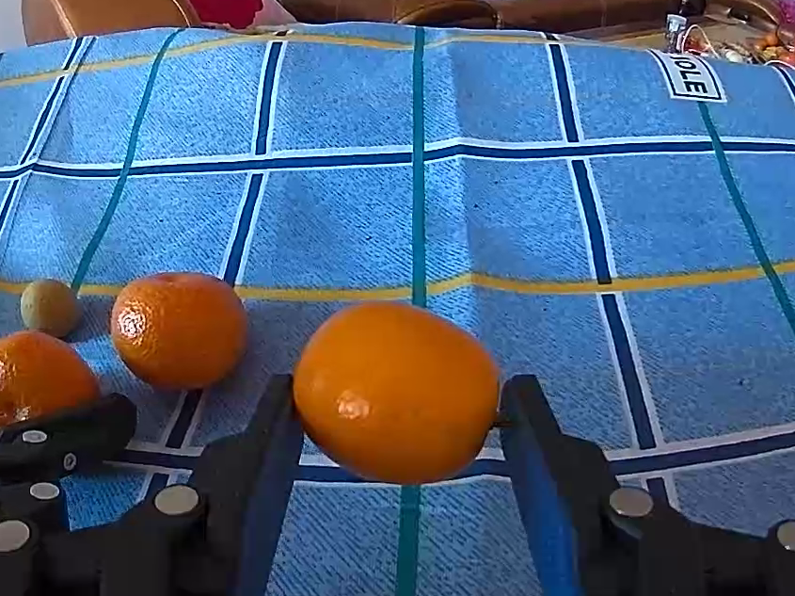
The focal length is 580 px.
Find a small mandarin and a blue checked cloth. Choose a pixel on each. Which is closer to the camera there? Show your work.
Small mandarin: pixel (393, 389), depth ≈ 9.9 cm
Blue checked cloth: pixel (733, 274), depth ≈ 21.3 cm
Compare the depths: 9.9 < 21.3
Closer to the camera: small mandarin
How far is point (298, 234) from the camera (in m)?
0.247
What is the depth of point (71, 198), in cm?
26.8
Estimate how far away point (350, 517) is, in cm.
14.9
